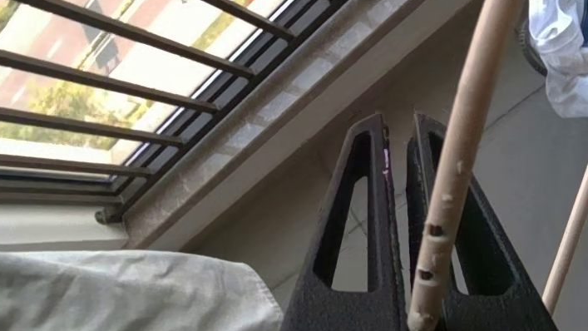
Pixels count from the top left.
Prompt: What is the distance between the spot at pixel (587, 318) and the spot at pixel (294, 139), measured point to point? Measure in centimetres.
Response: About 82.2 cm.

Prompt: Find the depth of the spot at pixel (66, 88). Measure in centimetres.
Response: 110.1 cm or so.

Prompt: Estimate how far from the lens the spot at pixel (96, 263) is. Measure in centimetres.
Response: Somewhere near 82.6 cm.

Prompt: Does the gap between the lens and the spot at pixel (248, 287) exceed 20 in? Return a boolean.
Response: True

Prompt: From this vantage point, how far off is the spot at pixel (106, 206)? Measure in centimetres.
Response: Approximately 152.6 cm.

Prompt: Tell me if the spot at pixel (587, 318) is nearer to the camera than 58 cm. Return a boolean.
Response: False

